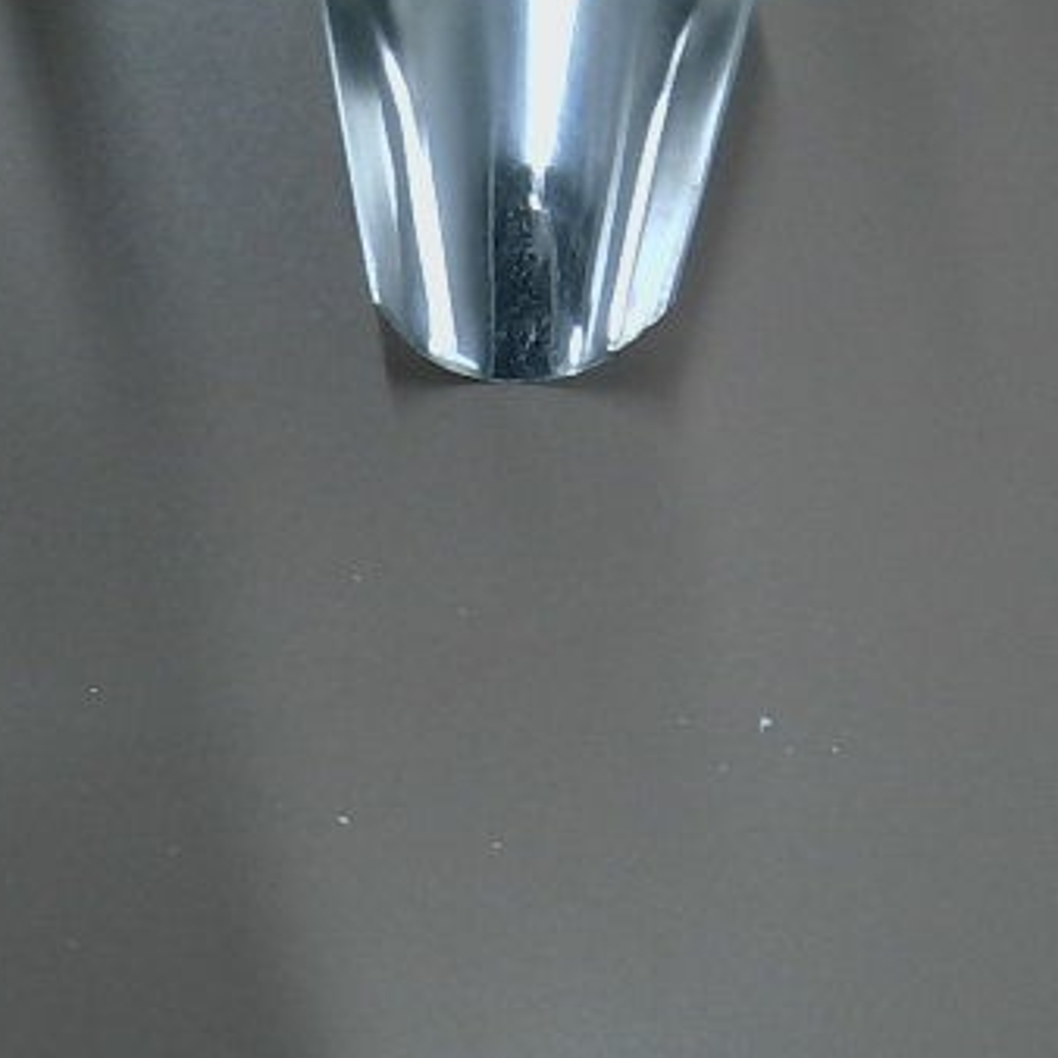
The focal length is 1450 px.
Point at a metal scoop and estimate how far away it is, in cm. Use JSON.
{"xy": [533, 98], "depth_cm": 32.3}
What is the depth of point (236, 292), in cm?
35.2
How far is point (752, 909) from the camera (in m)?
0.35
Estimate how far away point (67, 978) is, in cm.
35.8
